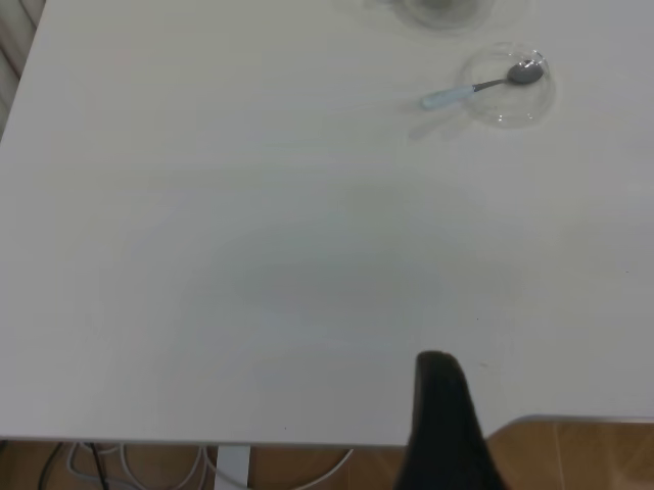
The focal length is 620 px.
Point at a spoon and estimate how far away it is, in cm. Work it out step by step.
Pixel: (527, 71)
Opposite edges: (421, 100), (541, 68)
Span in pixels = sqrt((541 - 421)^2 + (100 - 68)^2) = 124 px
Real span ≈ 11.7 cm
Depth = focal length * real span / span in pixels = 620 * 11.7 / 124 = 58.5 cm
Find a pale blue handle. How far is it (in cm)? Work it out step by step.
Pixel: (439, 99)
Opposite edges: (422, 105), (474, 87)
Span in pixels = sqrt((474 - 422)^2 + (105 - 87)^2) = 55 px
Real span ≈ 5.0 cm
Depth = focal length * real span / span in pixels = 620 * 5.0 / 55 = 56.4 cm
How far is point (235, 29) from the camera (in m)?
0.610
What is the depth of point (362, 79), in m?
0.584
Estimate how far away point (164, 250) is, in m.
0.511
